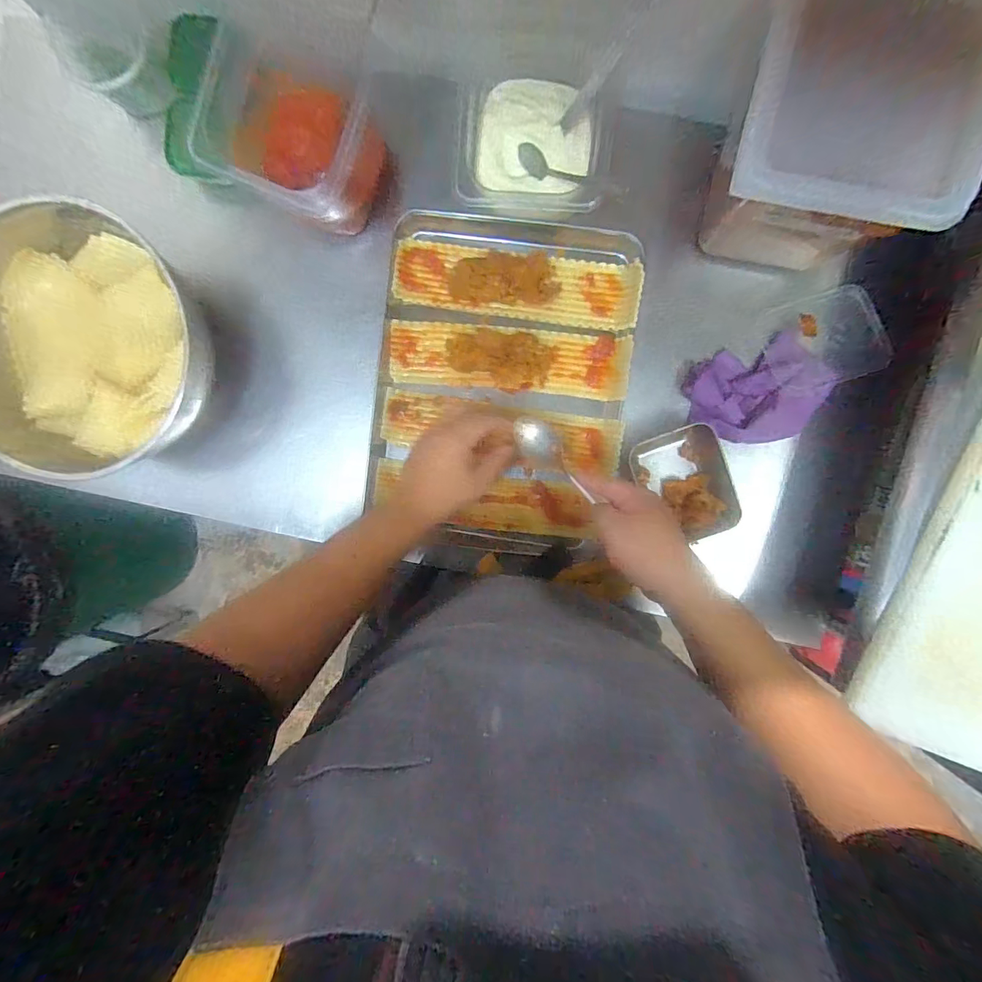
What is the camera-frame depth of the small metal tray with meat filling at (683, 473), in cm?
57.0
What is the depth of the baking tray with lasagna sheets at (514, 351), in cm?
58.1
